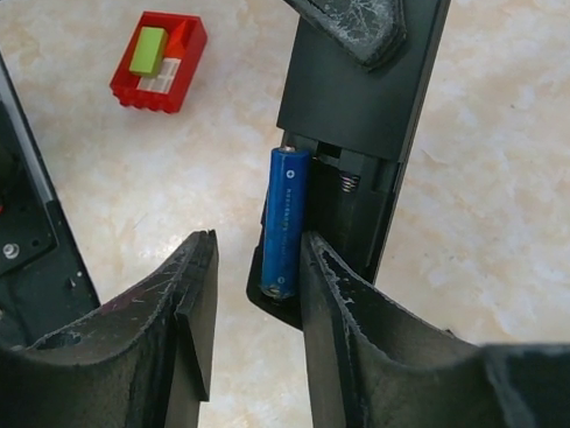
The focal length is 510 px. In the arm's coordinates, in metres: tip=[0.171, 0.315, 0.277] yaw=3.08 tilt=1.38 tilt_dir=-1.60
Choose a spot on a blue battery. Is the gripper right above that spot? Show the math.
Blue battery: at (288, 160)
Spot straight below the gripper: (256, 242)
Error right in the picture ≈ 0.011 m
Error up in the picture ≈ 0.015 m
Picture right, in the arm's axes = (cos(yaw), sin(yaw)) = (cos(3.08), sin(3.08)) = (-0.998, 0.062)
Picture up, in the arm's axes = (-sin(yaw), cos(yaw)) = (-0.062, -0.998)
Move = error right × picture right + error up × picture up = 0.011 × (-0.998, 0.062) + 0.015 × (-0.062, -0.998) = (-0.012, -0.014) m
Goal = tip + move = (0.171, 0.315) + (-0.012, -0.014) = (0.159, 0.301) m
Length of the move = √((-0.012)² + (-0.014)²) = 0.018 m
Lined up (within 0.02 m)? 0.018 < 0.02, so yes
